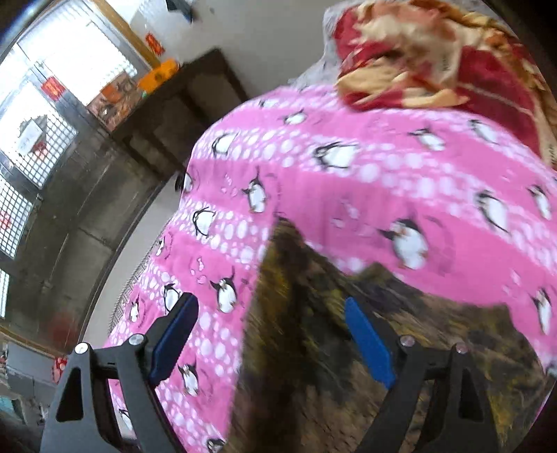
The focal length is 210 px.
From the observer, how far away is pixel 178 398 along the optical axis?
8.72 inches

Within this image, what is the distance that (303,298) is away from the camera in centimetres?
20.7

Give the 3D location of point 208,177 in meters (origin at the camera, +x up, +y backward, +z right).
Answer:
(0.098, -0.329, -0.099)

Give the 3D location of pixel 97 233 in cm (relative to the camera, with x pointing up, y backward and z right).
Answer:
(3.3, -154.7, -162.9)

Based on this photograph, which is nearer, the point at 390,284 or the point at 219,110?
the point at 390,284

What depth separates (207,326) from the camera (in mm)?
259

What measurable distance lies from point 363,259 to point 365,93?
0.249 m

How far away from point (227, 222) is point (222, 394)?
23.2 cm

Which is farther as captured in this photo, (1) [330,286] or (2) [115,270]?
(2) [115,270]

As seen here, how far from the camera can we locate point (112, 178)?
5.031 ft

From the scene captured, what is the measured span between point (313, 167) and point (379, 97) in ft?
0.561

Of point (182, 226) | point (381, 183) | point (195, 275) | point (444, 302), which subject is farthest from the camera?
point (182, 226)

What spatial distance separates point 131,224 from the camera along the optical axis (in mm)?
1792

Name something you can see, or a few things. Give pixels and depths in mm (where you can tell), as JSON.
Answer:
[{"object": "dark wooden cabinet", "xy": [181, 104], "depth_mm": 1464}, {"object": "garment", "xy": [313, 366], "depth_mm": 178}, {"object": "red-and-cream blanket", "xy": [435, 55]}]

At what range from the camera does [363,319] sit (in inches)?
3.36

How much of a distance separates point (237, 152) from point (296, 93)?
213mm

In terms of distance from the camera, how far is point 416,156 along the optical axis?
0.170 m

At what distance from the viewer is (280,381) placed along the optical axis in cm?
17.7
